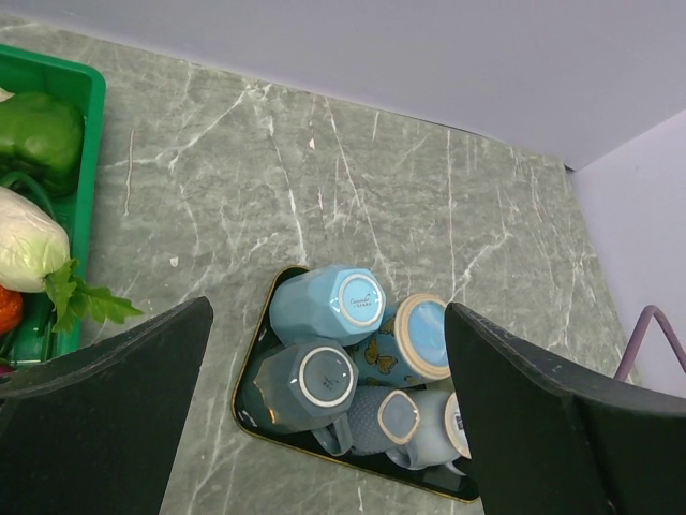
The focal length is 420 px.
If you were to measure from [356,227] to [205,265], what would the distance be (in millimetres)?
205

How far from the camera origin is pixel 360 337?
37.5 centimetres

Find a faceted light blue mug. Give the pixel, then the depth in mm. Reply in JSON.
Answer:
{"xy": [341, 302], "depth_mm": 363}

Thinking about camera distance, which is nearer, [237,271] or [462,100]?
[237,271]

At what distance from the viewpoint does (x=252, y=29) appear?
50.9 cm

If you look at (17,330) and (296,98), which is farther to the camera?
(296,98)

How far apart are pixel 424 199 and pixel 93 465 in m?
0.60

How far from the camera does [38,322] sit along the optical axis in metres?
0.35

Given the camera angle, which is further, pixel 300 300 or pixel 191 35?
pixel 191 35

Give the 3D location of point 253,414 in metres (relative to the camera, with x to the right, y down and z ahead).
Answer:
(-0.082, 0.143, 0.389)

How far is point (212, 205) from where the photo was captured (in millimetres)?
471

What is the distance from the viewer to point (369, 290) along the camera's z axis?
383 mm

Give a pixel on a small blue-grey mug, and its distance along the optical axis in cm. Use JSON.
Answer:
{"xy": [386, 420], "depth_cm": 37.3}

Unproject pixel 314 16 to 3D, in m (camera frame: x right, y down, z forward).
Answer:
(-0.033, -0.294, 0.503)

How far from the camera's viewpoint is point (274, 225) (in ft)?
1.64

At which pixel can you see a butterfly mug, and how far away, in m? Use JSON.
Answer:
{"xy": [413, 338], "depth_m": 0.386}

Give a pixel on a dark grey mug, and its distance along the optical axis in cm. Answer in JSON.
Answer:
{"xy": [306, 380], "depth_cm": 32.6}

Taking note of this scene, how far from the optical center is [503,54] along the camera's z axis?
0.60m

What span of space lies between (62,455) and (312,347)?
0.27 m

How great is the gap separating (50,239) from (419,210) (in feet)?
1.53

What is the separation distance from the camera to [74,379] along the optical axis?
7.9 cm
